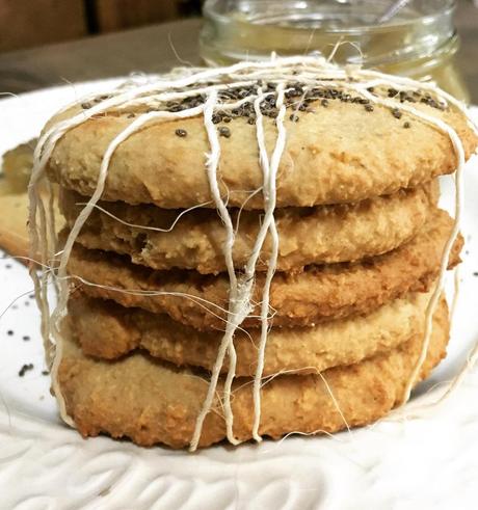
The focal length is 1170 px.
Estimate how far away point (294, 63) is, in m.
0.231
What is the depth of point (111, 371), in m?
0.213
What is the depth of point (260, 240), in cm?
18.4
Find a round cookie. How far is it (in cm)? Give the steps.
Location: (284, 291)
Edge pixels: (87, 294), (458, 260)
Size in the image = √((458 − 87)² + (294 − 260)²) = 373 px
Physical size ≈ 6.3 cm
Distance = focal length × physical size / size in the image = 1170 × 6.3 / 373 = 19.8 cm
